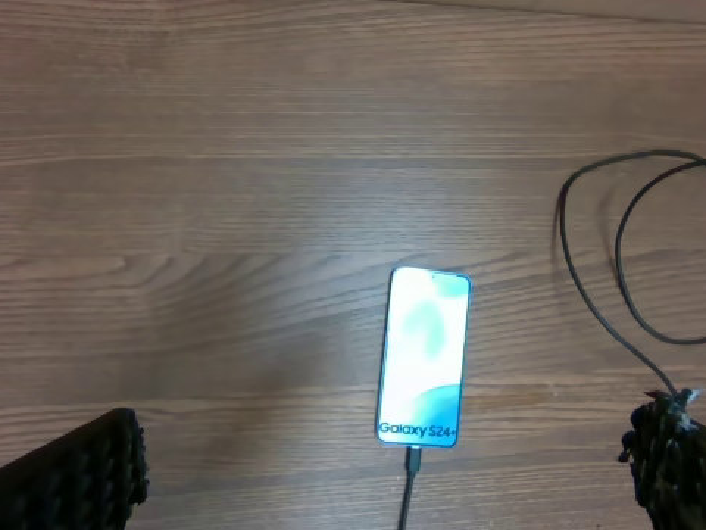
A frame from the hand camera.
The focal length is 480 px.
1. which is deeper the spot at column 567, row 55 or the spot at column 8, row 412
The spot at column 567, row 55
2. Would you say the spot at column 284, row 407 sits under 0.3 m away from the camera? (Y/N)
N
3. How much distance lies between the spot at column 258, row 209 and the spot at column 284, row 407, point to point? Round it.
0.18 m
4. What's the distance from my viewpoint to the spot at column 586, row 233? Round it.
0.48 m
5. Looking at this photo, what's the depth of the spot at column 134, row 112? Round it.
0.44 m
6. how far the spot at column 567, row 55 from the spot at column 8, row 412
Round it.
0.62 m
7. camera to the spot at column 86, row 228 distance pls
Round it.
0.42 m
